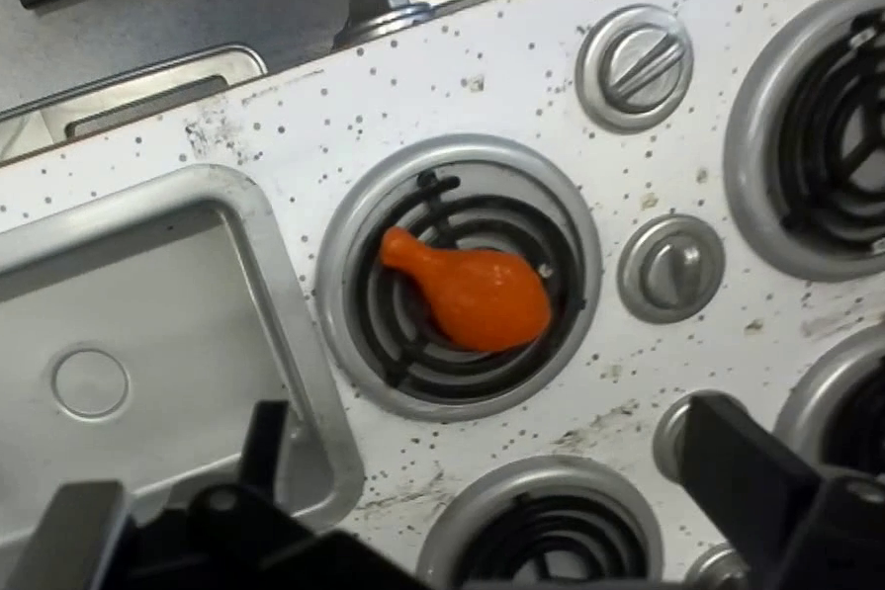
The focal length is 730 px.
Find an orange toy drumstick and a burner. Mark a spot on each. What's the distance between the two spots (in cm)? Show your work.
Orange toy drumstick: at (486, 297), depth ≈ 30.5 cm
Burner: at (496, 217), depth ≈ 31.6 cm
Offset in the image plane ≈ 3.6 cm
Depth offset = 31.6 − 30.5 = 1.1 cm
Distance = √(offset in the image plane² + depth offset²) = √(3.6² + 1.1²) = 3.8 cm
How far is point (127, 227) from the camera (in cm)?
30.1
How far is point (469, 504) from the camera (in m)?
0.367
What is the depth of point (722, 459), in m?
0.144
